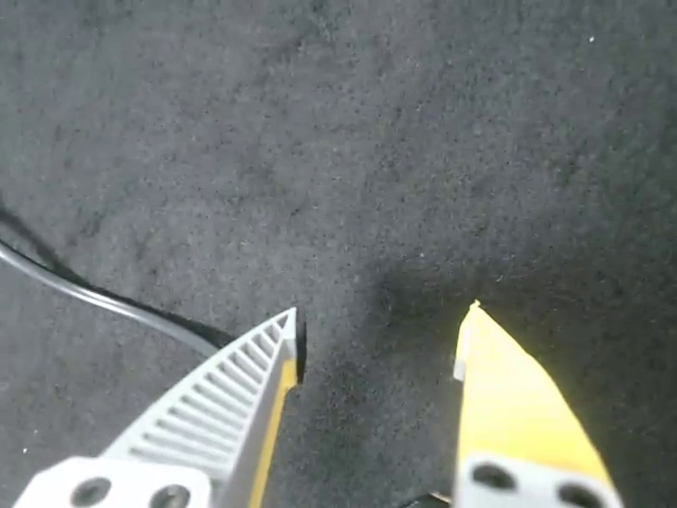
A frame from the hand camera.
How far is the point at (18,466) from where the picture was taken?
0.186 meters
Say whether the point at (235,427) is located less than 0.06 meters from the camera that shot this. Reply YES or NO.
NO
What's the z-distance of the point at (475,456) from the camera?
0.077 meters
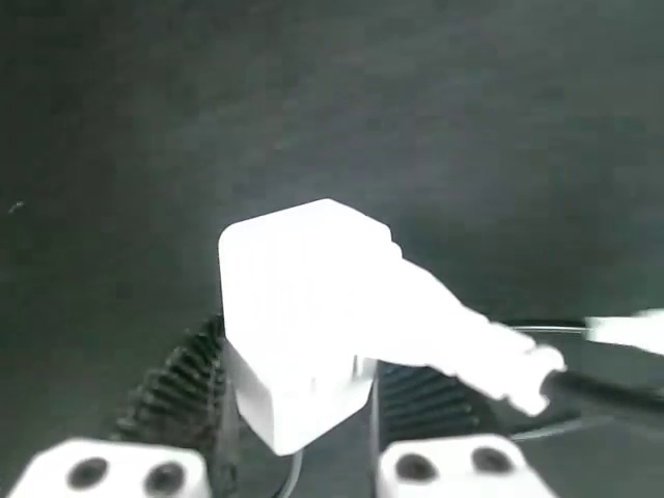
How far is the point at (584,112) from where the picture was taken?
0.133 meters
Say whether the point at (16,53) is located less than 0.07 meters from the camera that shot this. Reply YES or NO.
NO
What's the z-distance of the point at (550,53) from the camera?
0.127 meters
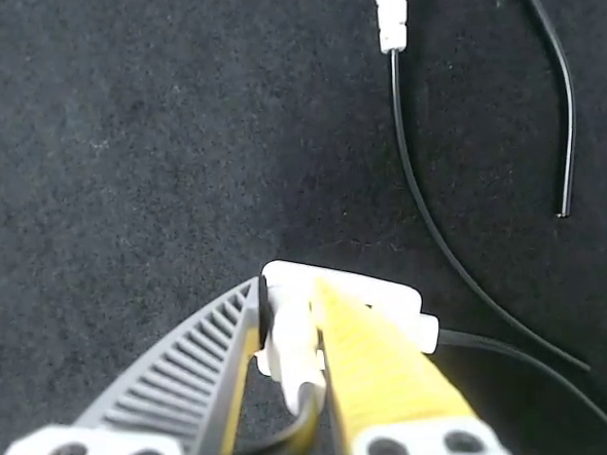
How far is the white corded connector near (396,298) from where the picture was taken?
0.142 meters
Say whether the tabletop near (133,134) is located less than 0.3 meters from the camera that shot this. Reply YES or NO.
YES
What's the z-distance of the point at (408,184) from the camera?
0.154 meters
